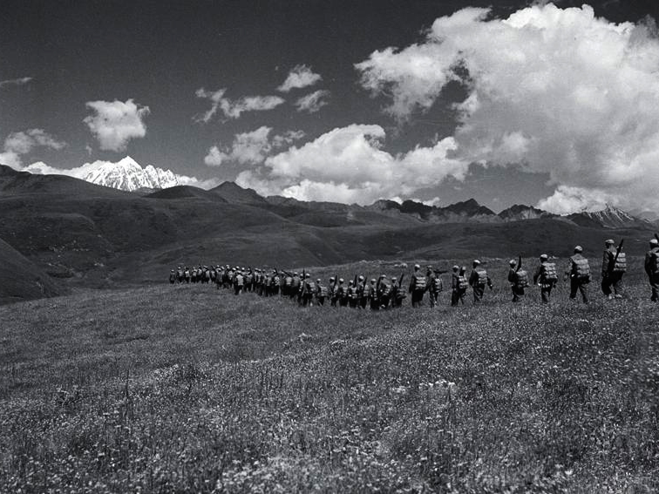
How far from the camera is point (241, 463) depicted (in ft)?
18.8

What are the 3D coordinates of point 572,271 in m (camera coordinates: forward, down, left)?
(20.94, 1.10, -10.79)

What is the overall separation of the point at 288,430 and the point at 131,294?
4667 cm

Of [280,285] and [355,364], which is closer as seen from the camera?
[355,364]

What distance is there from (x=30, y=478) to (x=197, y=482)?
2.12m

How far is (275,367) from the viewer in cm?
1201

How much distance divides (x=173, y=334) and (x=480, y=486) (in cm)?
2494

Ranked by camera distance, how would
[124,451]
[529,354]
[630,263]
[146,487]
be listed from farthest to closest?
[630,263] → [529,354] → [124,451] → [146,487]

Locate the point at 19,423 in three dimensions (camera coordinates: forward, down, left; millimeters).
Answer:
(8847, 3353, 5864)

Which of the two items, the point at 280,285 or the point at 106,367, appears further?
the point at 280,285

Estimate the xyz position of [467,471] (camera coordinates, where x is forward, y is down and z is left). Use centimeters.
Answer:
(538, 258, -158)

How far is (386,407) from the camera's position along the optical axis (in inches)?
305

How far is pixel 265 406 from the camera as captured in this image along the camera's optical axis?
26.6 ft

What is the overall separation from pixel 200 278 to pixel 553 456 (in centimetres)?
5816

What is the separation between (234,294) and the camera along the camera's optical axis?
4357 centimetres

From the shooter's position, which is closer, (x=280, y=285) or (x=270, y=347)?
(x=270, y=347)

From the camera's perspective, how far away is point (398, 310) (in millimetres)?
27756

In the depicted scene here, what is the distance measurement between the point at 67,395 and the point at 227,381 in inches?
172

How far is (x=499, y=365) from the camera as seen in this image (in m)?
9.64

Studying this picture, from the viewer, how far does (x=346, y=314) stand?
2994 centimetres

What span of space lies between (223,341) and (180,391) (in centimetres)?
1316

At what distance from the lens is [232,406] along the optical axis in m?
8.10

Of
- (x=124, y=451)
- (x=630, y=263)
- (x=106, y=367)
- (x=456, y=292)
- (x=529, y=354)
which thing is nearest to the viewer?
(x=124, y=451)
